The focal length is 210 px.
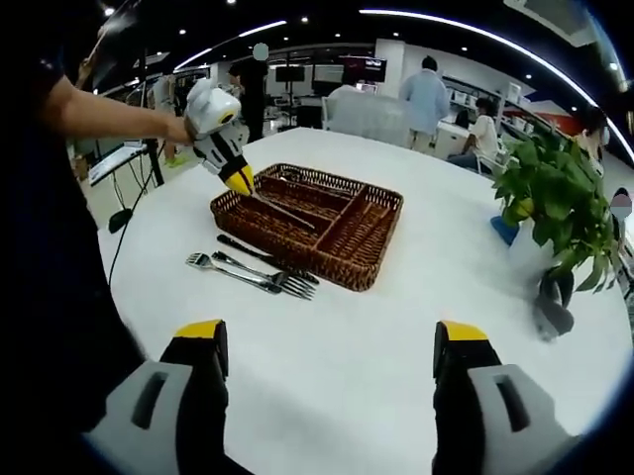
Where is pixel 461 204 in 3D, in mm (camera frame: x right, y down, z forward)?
(415, -82, 556)

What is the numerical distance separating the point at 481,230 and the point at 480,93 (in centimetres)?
422.0

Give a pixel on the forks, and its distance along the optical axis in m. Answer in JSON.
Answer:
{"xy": [287, 283], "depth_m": 0.304}

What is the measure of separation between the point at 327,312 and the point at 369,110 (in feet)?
3.542

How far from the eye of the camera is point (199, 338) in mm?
75

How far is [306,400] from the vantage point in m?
0.184

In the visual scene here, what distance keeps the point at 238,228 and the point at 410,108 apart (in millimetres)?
1021

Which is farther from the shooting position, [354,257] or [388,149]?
[388,149]

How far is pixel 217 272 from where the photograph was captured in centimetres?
32.0

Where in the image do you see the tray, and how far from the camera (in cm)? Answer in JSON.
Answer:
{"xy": [337, 265], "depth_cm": 29.7}

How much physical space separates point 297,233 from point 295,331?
0.195m

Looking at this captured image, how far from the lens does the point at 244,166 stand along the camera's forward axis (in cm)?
32.3

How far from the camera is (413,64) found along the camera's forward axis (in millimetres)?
3130

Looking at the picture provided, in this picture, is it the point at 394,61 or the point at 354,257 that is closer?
the point at 354,257

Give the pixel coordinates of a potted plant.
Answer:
(555, 188)

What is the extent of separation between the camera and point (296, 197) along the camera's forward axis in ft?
1.601

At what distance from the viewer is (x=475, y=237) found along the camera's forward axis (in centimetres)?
43.6

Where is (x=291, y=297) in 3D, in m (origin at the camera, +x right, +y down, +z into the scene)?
(-0.054, 0.100, 0.299)

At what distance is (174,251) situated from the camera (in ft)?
1.129

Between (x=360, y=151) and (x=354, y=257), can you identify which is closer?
(x=354, y=257)
